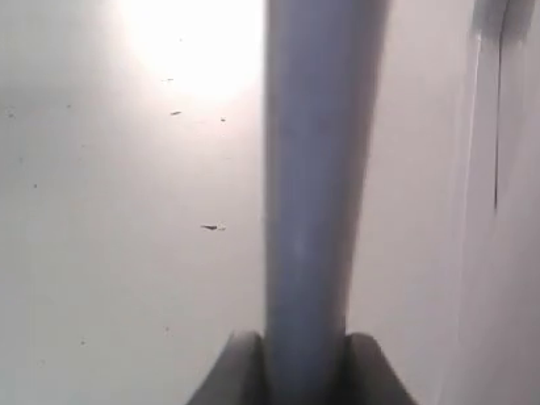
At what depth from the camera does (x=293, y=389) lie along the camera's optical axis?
10.5cm

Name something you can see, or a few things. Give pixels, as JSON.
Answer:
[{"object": "handle", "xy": [308, 165]}]

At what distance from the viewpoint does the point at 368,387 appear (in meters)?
0.10

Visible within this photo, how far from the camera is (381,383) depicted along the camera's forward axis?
3.80 inches

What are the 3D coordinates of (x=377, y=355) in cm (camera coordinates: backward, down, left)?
(-10.6, 2.5, -1.8)

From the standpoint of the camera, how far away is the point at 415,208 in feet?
1.01

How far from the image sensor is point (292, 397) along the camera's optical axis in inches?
4.18

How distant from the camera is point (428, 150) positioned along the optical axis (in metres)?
0.34

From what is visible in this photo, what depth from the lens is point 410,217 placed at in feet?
1.00

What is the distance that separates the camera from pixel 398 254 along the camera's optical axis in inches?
11.40
